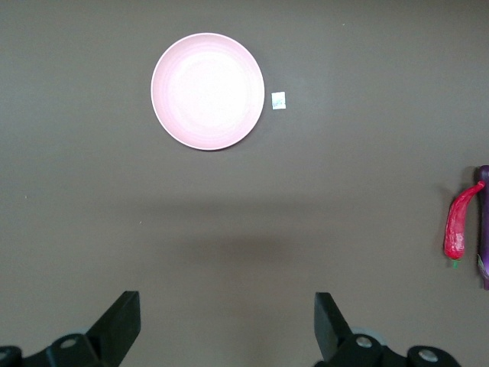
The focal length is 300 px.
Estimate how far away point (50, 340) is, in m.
0.607
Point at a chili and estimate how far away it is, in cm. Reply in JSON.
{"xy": [458, 229], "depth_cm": 56.1}
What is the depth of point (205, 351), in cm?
61.2
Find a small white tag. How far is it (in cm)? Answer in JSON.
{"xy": [279, 101], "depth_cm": 54.2}
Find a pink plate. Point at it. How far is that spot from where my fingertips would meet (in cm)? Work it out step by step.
Where the fingertips would meet: at (228, 298), depth ≈ 16.4 cm
Pink plate: at (208, 89), depth ≈ 53.2 cm
Ahead = object depth − fingertip depth = 53.2 − 16.4 = 36.8 cm
Right of the fingertips ≈ -5.9 cm
Down from the fingertips ≈ -23.7 cm
Straight-line distance = √(ahead² + right² + down²) = √(36.8² + (-5.9)² + (-23.7)²) = 44.2 cm
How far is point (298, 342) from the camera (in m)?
0.611
